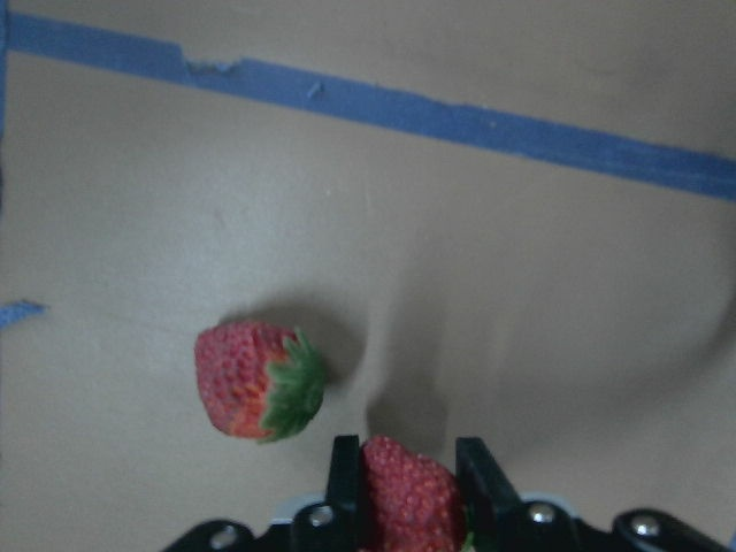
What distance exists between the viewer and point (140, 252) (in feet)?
0.51

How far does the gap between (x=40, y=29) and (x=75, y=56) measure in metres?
0.01

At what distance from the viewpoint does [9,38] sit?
0.14 meters

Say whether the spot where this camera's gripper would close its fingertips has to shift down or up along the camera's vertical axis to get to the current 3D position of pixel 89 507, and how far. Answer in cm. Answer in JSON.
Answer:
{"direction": "down", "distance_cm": 2.0}

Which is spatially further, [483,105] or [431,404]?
[431,404]

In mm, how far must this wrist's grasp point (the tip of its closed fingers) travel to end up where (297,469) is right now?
36

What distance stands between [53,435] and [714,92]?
21.5 cm

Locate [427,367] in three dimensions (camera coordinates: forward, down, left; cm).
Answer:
(15.5, 2.6, -1.7)

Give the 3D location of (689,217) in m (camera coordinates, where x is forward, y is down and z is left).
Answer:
(0.138, -0.016, -0.083)

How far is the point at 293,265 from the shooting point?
0.497 ft

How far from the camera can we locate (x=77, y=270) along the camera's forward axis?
0.16 meters

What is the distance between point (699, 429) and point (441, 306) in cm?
8.2

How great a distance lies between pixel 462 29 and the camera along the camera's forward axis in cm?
13.2

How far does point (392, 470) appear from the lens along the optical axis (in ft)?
0.44

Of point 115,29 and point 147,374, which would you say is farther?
point 147,374

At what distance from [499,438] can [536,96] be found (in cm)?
9.7

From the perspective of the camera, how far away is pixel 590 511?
0.530 feet

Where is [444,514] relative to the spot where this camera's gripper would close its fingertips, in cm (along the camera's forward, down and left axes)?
(-3.1, 0.0, -0.6)

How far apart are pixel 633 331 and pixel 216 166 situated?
123 millimetres

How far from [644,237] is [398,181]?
6.6cm

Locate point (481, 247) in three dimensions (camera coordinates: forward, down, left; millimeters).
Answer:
(145, -8, -30)

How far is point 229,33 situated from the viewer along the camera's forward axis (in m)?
0.14

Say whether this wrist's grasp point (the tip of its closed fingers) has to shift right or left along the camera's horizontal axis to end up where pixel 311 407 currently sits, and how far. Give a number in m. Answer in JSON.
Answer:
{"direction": "left", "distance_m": 0.027}

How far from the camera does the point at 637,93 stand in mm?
131

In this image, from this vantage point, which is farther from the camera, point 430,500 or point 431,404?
point 431,404
